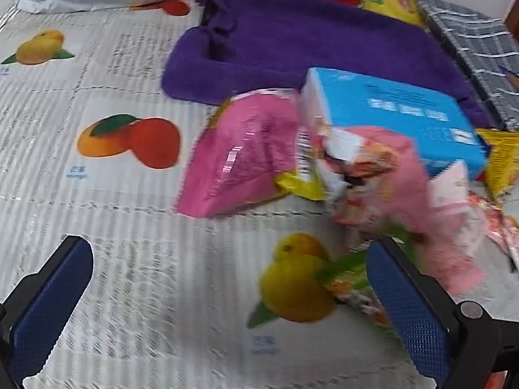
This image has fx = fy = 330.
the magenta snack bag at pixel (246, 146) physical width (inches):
2.5
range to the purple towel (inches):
15.0
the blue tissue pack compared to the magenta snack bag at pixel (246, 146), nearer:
magenta snack bag
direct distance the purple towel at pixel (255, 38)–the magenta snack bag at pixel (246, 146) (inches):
8.9
